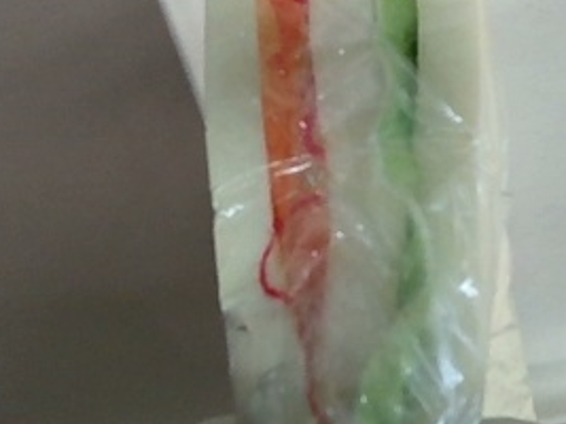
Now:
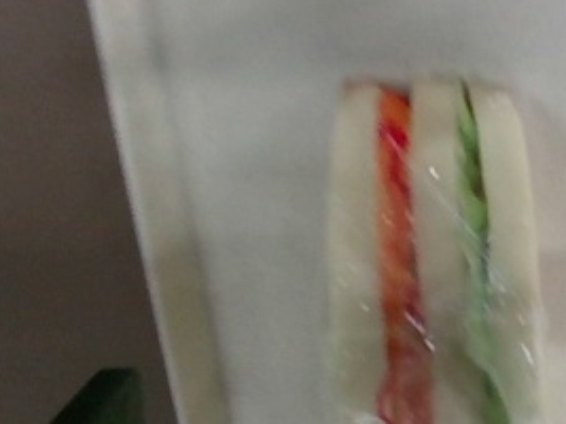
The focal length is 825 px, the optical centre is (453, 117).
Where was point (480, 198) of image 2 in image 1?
moved
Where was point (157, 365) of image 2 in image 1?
hidden
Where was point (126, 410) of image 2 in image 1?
on the gripper
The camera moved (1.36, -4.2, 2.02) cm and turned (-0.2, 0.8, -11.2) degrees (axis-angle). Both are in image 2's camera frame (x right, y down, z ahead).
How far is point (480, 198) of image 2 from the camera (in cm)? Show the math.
Same point in image 1: it moved, so can't triangulate
Estimated depth ≈ 19.2 cm
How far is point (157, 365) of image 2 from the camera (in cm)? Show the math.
Same point in image 1: hidden, so can't triangulate
Estimated depth ≈ 26.9 cm
